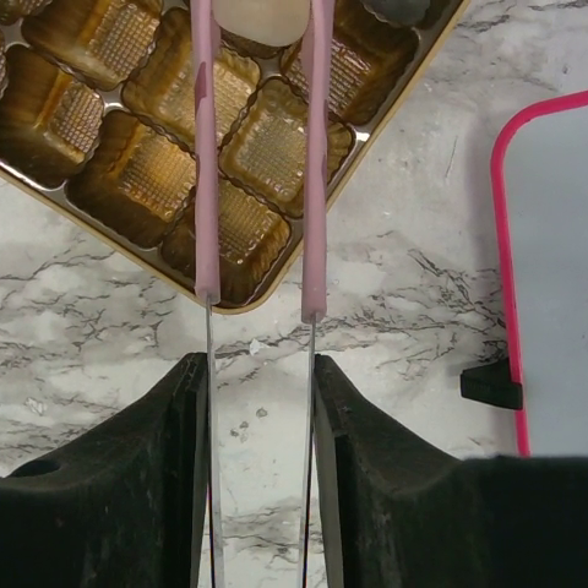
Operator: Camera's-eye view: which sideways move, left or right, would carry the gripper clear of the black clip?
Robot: left
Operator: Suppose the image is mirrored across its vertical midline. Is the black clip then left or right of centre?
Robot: left
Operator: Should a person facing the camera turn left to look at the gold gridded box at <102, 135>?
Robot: no
